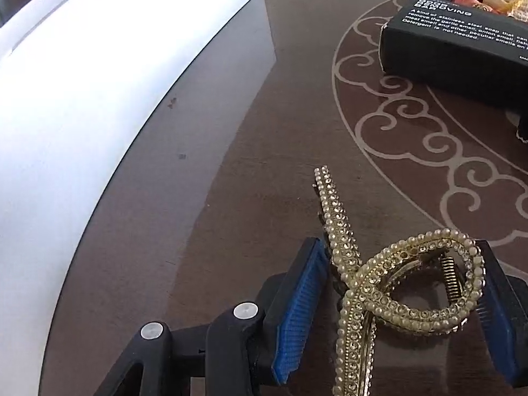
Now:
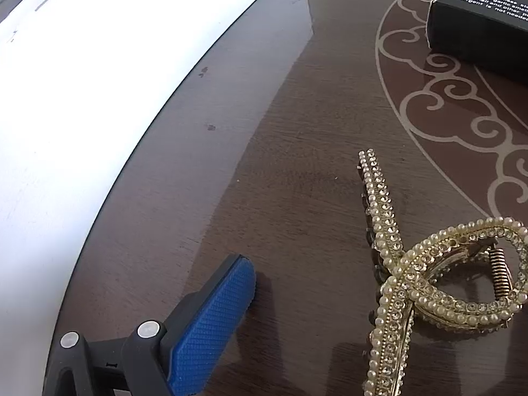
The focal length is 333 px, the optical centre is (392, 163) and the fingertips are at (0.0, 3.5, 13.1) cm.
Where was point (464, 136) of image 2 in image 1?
[416, 152]
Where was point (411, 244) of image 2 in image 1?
[367, 257]
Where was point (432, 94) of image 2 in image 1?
[385, 115]
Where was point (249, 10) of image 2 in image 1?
[215, 39]
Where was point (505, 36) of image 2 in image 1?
[453, 55]
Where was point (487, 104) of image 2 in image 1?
[438, 120]
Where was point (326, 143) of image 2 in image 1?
[287, 166]
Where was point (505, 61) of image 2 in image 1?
[455, 79]
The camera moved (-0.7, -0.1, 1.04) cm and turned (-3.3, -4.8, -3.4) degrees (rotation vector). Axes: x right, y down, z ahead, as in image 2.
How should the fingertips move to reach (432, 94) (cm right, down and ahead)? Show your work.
Same point in image 1: (385, 115)
Lens distortion: small
Corrected for the turn = (385, 115) rotated by (3.3, 4.8, 3.4) degrees = (416, 96)
Parallax in x = 416 − 432 = -16 px
Pixels from centre = 416 − 392 = 24 px
Depth = (focal length × move right − pixels from centre × move ahead) ÷ parallax = (333 × (-0.7) − 24 × 1.04) ÷ (-16) = (-233.1 − 24.96) ÷ (-16) = -258.06 ÷ (-16) = 16.1 cm
Right of the camera = (x − centre x) × depth ÷ focal length = (432 − 392) × 16.1 ÷ 333 = 1.9 cm
Down from the camera = (y − centre y) × depth ÷ focal length = (94 − 163) × 16.1 ÷ 333 = -3.3 cm
From the fingertips = (right, down, depth) − fingertips = (1.9, -3.3, 16.1) − (0.0, 3.5, 13.1) = (1.9, -6.8, 3.0) cm
Between the fingers? no
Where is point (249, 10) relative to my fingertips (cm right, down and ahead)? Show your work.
Same point in image 1: (215, 39)
Lens distortion: too large to triangulate
Depth by eye ≈ 22.9 cm
Right of the camera ≈ -11.5 cm
Down from the camera ≈ -12.3 cm
From the fingertips = (right, down, depth) − fingertips = (-11.5, -12.3, 22.9) − (0.0, 3.5, 13.1) = (-11.5, -15.8, 9.8) cm
Between the fingers? no
